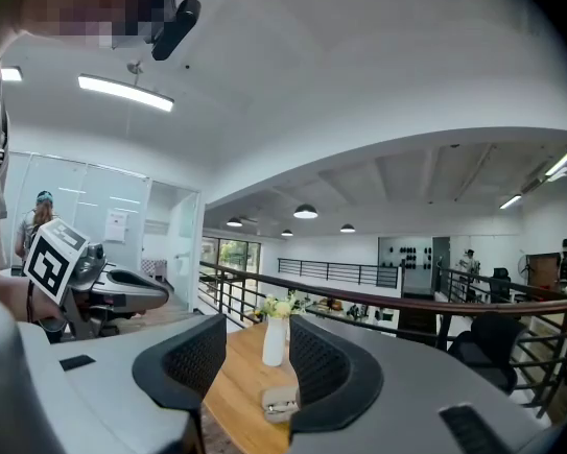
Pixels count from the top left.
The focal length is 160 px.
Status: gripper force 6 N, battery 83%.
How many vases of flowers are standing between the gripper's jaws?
There is one vase of flowers between the jaws.
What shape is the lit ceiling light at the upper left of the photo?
It is a long, thin bar.
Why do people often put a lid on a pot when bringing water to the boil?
A lid keeps the heat in, so the water boils sooner.
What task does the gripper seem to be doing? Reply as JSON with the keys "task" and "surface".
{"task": "reaching toward the items on the table", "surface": "wooden table"}
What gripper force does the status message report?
The status message reports a gripper force of 6 N.
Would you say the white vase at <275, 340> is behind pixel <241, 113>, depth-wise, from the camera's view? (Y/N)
N
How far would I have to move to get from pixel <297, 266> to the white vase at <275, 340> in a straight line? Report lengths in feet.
Straight line: 27.0 ft.
